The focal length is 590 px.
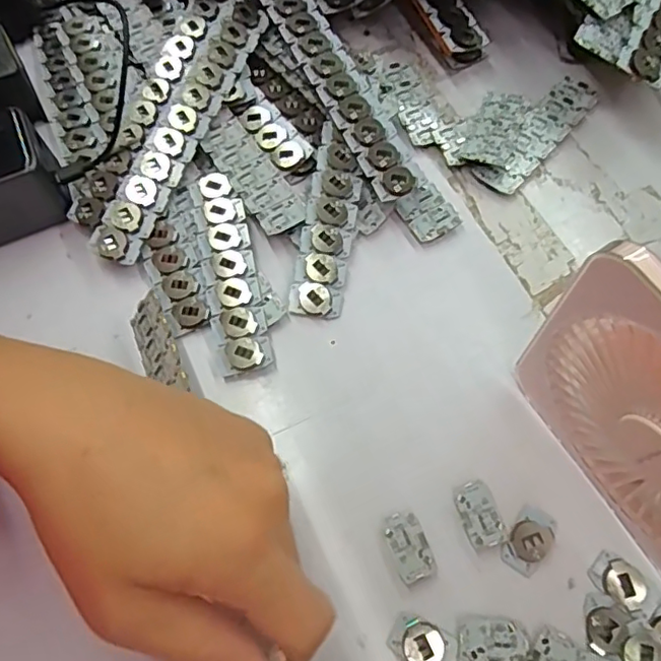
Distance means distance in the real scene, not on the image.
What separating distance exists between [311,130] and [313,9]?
0.080 meters

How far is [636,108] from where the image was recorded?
38.5cm

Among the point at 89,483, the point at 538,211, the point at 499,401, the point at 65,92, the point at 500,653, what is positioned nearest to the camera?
the point at 89,483

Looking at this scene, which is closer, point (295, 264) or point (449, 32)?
point (295, 264)

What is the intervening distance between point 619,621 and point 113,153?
0.368m

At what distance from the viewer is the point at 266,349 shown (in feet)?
1.052

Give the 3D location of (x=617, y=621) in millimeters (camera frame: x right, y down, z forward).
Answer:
(128, 129, 261)

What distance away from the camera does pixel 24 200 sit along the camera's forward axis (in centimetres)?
34.3

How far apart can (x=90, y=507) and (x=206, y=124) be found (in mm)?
259

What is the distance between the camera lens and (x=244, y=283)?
33.1 cm

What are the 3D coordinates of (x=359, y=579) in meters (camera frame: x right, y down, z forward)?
(0.014, 0.117, 0.278)

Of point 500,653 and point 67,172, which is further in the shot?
point 67,172

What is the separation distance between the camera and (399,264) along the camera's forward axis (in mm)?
351

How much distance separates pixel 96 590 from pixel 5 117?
11.42 inches

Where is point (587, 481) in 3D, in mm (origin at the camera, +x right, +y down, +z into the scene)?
(127, 75, 290)

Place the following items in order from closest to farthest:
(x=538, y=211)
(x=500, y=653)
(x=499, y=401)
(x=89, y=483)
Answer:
(x=89, y=483)
(x=500, y=653)
(x=499, y=401)
(x=538, y=211)

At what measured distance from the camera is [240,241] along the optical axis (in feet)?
1.118

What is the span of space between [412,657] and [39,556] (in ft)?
0.595

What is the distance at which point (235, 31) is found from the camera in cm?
38.3

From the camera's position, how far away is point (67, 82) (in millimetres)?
400

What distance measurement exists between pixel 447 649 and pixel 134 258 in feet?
0.856

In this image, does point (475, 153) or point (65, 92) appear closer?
point (475, 153)

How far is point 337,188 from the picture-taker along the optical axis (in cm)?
34.7
